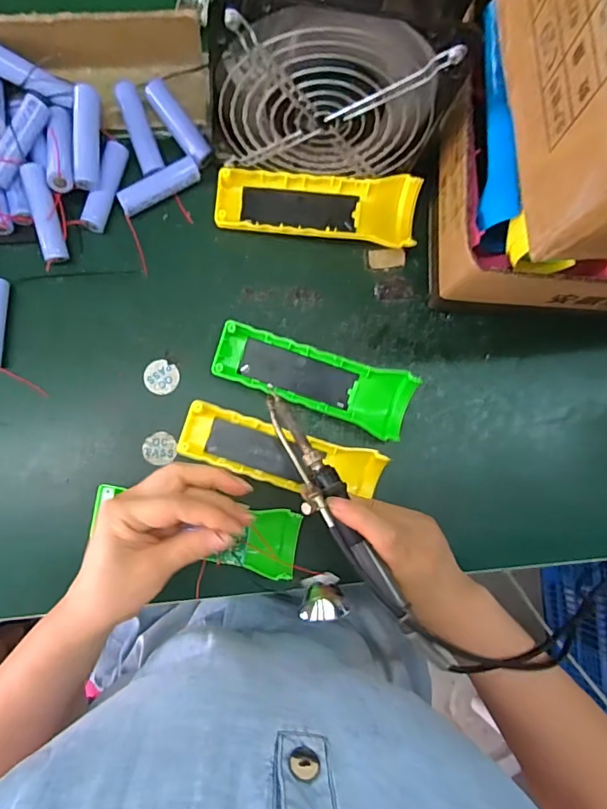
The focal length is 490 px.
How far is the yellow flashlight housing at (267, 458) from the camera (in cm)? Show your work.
Opposite edges: (182, 427), (378, 483)
Actual size across the view ≈ 15.8 cm
Size in the image = √((378 − 182)² + (483 − 427)²) = 204 px
Distance from the camera = focal length × actual size ÷ size in the image = 490 × 15.8 ÷ 204 = 38.0 cm
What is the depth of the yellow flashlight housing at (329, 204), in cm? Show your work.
Opposite edges: (215, 190), (415, 214)
Actual size across the view ≈ 15.8 cm
Size in the image = √((415 − 215)² + (214 − 190)²) = 201 px
Distance from the camera = focal length × actual size ÷ size in the image = 490 × 15.8 ÷ 201 = 38.5 cm
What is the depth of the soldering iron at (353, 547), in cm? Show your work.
Opposite edges: (265, 400), (457, 671)
Actual size across the view ≈ 21.1 cm
Size in the image = √((457 − 265)² + (671 − 400)²) = 332 px
Distance from the camera = focal length × actual size ÷ size in the image = 490 × 21.1 ÷ 332 = 31.1 cm
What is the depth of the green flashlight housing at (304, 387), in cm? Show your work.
Opposite edges: (218, 340), (406, 411)
Actual size across the view ≈ 15.7 cm
Size in the image = √((406 − 218)² + (411 − 340)²) = 201 px
Distance from the camera = focal length × actual size ÷ size in the image = 490 × 15.7 ÷ 201 = 38.3 cm
